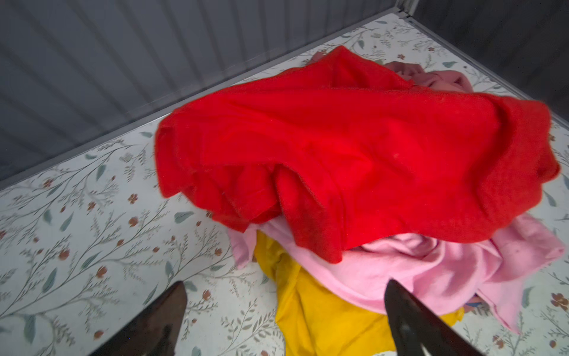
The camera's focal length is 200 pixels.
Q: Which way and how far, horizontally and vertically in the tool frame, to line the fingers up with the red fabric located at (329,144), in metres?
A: right by 0.038 metres and up by 0.038 metres
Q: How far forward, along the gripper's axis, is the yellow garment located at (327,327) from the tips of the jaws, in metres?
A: around 0.056 metres
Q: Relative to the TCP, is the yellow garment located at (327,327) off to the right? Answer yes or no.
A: yes
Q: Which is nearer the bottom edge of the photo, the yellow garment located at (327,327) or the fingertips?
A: the yellow garment located at (327,327)
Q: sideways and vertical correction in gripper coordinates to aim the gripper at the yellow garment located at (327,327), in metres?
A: right by 0.045 metres and down by 0.130 metres
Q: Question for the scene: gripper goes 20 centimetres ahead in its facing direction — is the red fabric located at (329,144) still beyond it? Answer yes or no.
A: no
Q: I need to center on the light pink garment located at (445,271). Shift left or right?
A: right
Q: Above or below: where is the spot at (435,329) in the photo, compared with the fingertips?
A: below
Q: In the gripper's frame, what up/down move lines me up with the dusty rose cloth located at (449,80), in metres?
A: up by 0.075 metres
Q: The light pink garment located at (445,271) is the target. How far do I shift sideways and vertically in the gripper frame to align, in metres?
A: right by 0.160 metres and down by 0.076 metres
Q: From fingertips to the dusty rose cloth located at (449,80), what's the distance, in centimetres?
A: around 37.2 centimetres
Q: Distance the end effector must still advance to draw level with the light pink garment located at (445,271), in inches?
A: around 2.9 inches
